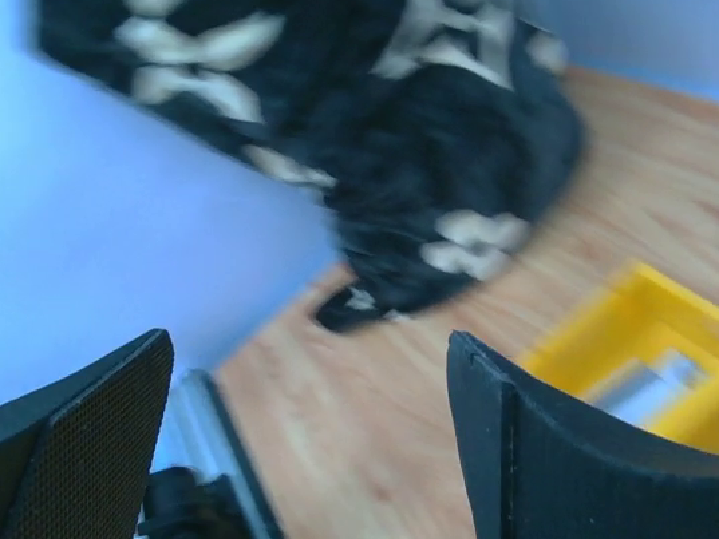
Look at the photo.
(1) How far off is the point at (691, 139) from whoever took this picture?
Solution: 67.0 cm
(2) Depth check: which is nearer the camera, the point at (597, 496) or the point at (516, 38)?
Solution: The point at (597, 496)
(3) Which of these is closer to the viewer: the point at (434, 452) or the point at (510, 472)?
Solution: The point at (510, 472)
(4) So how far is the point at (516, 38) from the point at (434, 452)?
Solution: 42.9 cm
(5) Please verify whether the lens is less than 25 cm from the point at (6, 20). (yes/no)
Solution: No
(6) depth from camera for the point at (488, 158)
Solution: 59.2 cm
